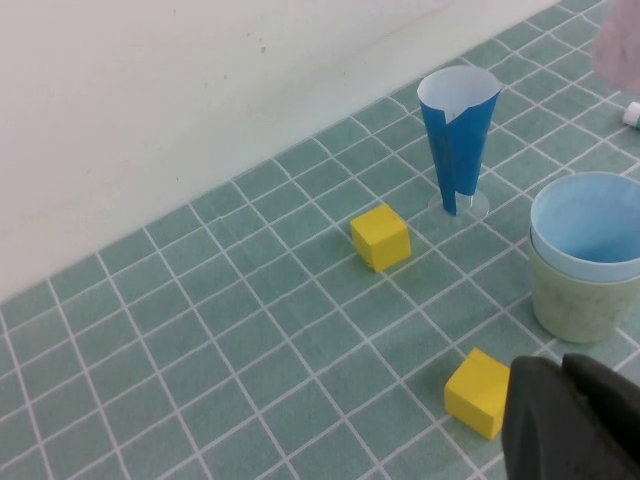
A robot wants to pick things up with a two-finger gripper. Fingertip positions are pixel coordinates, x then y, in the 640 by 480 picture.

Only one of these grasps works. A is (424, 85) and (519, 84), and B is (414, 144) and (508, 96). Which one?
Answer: B

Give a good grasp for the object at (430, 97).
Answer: [[405, 121], [514, 113]]

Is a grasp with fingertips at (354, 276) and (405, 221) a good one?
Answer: No

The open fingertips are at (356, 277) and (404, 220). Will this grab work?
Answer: No

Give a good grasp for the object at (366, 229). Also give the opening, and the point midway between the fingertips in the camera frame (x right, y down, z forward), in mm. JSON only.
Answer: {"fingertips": [[349, 238], [400, 267]], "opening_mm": 59, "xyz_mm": [45, 5, 534]}

